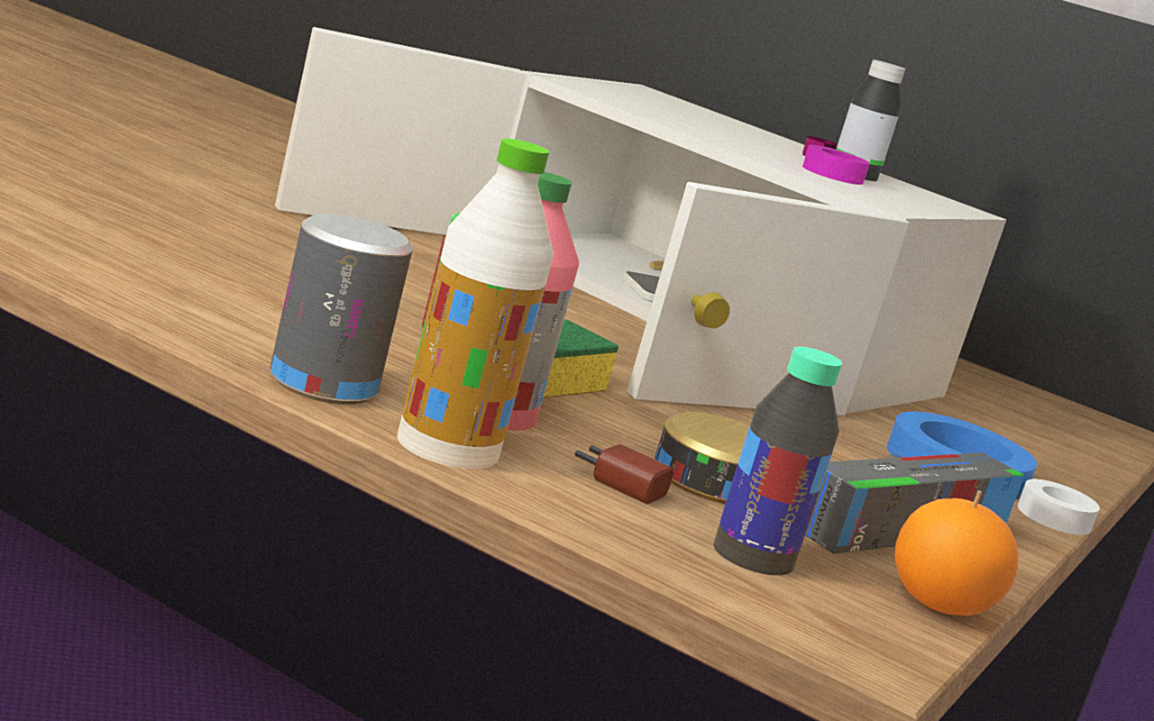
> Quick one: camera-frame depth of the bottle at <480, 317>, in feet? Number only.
3.2
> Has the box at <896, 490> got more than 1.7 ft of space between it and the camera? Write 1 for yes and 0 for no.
1
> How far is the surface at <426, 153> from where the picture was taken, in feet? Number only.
5.0
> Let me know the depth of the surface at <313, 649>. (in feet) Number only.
7.0
